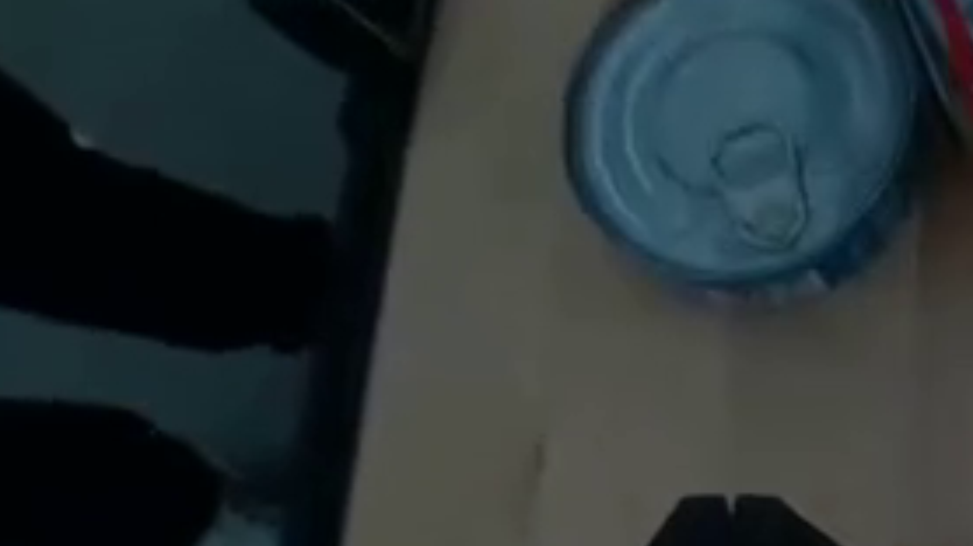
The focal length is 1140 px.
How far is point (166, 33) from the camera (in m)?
1.505
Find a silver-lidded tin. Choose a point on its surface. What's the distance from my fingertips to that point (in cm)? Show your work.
Where the fingertips would meet: at (734, 542), depth ~ 10.9 cm
Silver-lidded tin: at (740, 96), depth ~ 26.9 cm
Ahead = object depth - fingertip depth = 26.9 - 10.9 = 16.0 cm
Right of the fingertips ~ 1.7 cm
Down from the fingertips ~ -7.8 cm
Straight-line distance = sqrt(ahead**2 + right**2 + down**2) = sqrt(16.0**2 + 1.7**2 + (-7.8)**2) = 17.9 cm
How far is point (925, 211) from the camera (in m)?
0.278
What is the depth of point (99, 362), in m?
1.343
